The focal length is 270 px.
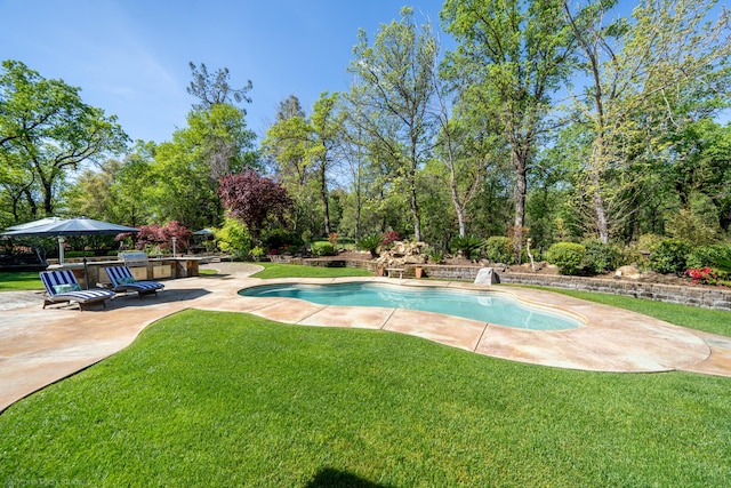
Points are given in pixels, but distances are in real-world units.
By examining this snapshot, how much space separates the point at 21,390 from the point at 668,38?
1557cm

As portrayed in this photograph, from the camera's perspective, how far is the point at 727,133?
13.4 metres

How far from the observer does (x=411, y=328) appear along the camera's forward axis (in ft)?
16.4

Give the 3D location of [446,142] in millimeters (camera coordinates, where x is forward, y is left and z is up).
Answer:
(16531, -4905, 6192)

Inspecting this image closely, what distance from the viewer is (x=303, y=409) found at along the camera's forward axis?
8.57ft

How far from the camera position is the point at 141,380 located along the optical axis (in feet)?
9.89

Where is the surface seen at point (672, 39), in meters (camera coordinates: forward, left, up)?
(8.00, -9.04, 6.03)

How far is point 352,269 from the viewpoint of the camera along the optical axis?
1358 cm

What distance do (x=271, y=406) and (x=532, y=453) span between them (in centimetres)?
230

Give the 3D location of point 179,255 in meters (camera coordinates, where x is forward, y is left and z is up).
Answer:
(16.25, 11.11, -0.68)

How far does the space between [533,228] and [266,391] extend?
75.1 ft

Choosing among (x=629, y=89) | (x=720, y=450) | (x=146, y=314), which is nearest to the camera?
(x=720, y=450)

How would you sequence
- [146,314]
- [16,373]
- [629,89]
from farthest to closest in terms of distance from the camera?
[629,89] → [146,314] → [16,373]

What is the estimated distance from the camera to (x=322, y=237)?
2284cm

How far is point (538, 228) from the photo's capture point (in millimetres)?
21188

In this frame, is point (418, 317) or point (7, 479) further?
point (418, 317)

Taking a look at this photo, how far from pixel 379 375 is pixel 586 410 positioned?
6.80 feet

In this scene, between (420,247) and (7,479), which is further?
(420,247)

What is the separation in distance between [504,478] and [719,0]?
13.9 meters

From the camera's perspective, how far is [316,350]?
152 inches

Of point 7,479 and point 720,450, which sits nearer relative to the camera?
point 7,479

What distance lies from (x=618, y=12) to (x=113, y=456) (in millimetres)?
18652

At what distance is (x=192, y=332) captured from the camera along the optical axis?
439cm
